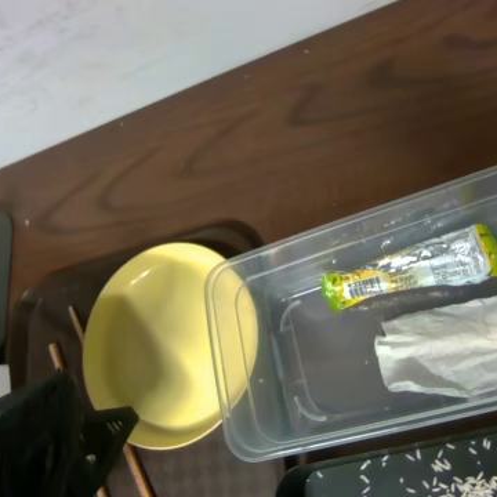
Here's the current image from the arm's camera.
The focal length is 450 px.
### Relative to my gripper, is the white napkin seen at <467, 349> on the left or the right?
right

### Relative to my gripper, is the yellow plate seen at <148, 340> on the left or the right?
left

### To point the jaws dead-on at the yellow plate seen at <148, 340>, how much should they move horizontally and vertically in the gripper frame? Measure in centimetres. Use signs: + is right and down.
[-14.7, 19.5]

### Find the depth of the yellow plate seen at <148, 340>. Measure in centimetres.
44.0

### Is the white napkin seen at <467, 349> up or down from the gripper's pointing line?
down

